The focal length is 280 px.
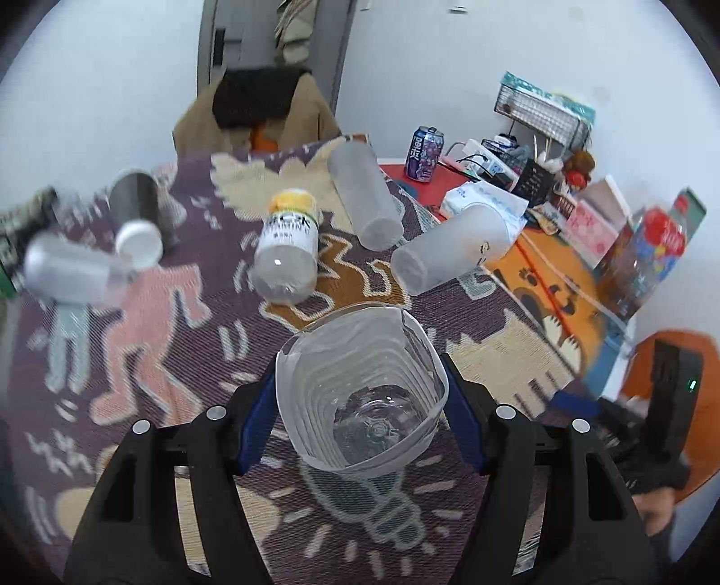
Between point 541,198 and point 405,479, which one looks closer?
point 405,479

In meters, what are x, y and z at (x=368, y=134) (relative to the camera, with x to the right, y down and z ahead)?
(0.048, -0.867, 1.391)

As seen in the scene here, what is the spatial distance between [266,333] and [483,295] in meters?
0.266

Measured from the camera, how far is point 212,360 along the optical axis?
218mm

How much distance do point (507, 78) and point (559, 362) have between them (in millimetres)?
795

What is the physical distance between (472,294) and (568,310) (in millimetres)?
211

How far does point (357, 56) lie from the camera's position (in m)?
1.200

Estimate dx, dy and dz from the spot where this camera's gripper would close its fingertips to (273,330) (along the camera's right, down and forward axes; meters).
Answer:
(-0.081, 0.005, 0.120)

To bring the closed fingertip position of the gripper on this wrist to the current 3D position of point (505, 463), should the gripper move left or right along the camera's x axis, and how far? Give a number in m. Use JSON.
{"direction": "right", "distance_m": 0.036}

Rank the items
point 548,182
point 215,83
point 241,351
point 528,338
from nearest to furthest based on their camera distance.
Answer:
point 241,351 → point 528,338 → point 548,182 → point 215,83

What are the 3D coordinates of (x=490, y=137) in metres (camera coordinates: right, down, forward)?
(0.467, -0.541, 0.809)

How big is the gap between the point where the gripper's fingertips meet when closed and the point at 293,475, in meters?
0.123

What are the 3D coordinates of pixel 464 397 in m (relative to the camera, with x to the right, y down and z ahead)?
(0.035, 0.037, 0.084)

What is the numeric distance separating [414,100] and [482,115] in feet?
1.273

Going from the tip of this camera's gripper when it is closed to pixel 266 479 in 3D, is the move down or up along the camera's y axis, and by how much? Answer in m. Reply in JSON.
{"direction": "down", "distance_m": 0.108}

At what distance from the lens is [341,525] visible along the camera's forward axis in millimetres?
148

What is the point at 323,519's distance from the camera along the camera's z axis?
15.0cm

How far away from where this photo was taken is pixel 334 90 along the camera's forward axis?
4.784 ft

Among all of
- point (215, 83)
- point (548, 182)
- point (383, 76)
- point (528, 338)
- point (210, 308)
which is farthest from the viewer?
point (383, 76)

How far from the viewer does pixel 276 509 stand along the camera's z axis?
14.8cm

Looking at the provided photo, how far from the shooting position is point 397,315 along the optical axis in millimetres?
125

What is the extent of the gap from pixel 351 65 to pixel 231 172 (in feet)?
4.778

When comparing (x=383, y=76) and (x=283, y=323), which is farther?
(x=383, y=76)

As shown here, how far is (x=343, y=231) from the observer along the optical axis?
0.370 meters

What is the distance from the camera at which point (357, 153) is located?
395 millimetres

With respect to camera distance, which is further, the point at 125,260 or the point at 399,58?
the point at 399,58

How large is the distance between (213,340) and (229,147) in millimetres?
836
